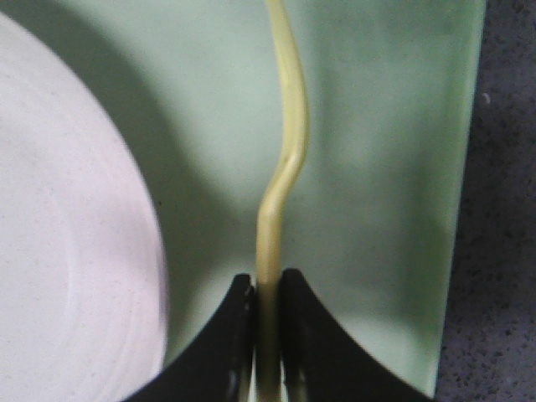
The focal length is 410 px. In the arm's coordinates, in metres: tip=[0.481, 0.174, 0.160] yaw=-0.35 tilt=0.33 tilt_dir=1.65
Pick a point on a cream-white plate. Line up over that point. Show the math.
Cream-white plate: pixel (85, 301)
Where the gripper would land: (276, 304)
Error right in the image ≈ -0.073 m
Error up in the image ≈ -0.009 m
Image right, in the arm's axes = (cos(yaw), sin(yaw)) = (cos(-0.35), sin(-0.35)) = (0.939, -0.343)
Image up, in the arm's axes = (-sin(yaw), cos(yaw)) = (0.343, 0.939)
Move = error right × image right + error up × image up = -0.073 × (0.939, -0.343) + (-0.009) × (0.343, 0.939) = (-0.072, 0.017) m
Goal = tip + move = (0.481, 0.174) + (-0.072, 0.017) = (0.409, 0.191) m
Distance to move = √((-0.072)² + 0.017²) = 0.074 m
Already lined up (within 0.02 m)? 0.074 ≥ 0.02, so no
